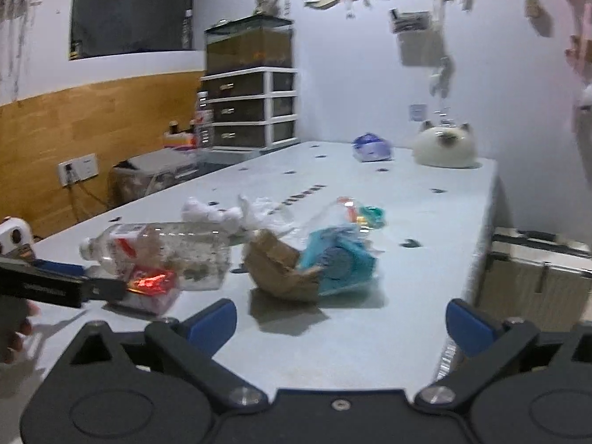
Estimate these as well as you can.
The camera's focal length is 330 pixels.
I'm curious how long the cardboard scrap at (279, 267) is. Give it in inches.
~3.3 inches

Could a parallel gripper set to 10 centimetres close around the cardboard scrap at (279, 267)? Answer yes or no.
Yes

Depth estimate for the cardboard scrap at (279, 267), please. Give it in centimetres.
~29.0 centimetres

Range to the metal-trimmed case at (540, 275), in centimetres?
~78.3 centimetres

